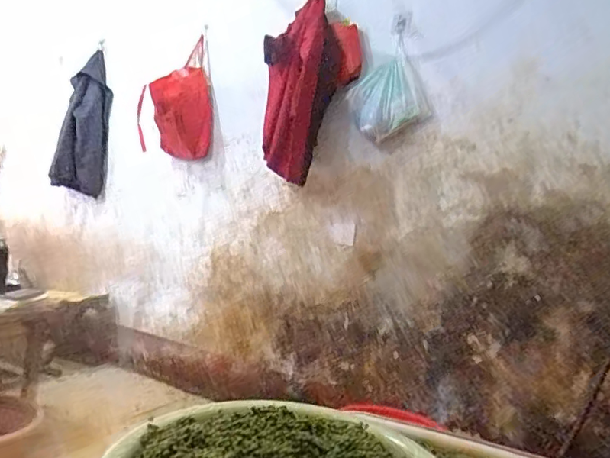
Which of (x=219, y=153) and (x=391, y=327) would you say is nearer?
(x=391, y=327)

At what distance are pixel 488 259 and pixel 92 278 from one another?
1901 mm

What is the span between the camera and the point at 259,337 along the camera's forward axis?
2.064 m

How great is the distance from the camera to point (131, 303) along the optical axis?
2382mm

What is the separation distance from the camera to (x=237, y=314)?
6.984 feet

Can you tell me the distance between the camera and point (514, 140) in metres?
1.586

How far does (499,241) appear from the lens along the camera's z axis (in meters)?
1.624

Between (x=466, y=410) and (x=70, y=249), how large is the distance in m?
2.045

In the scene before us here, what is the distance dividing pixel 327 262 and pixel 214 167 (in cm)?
67.9

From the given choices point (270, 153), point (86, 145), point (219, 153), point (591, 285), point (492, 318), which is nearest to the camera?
point (591, 285)

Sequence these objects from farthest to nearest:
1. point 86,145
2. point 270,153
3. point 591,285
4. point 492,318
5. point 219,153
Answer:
point 86,145
point 219,153
point 270,153
point 492,318
point 591,285

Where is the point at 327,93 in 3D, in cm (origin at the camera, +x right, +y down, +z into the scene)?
(8.2, -49.9, 183.8)

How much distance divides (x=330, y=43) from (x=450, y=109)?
1.665 feet

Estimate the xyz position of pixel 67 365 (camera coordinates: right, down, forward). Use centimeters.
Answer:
(-106.1, 60.9, 226.7)

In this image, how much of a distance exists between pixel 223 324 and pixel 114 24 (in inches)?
60.55

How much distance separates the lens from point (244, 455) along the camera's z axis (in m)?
0.502

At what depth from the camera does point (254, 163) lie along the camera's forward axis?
2.079 metres

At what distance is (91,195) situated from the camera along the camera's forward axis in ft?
8.383

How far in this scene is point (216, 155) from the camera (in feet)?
7.182

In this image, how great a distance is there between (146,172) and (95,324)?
754mm

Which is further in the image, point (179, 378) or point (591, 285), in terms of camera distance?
point (179, 378)

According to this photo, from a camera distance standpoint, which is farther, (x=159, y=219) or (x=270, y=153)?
(x=159, y=219)

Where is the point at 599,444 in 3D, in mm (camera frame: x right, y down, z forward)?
(896, 656, 1527)
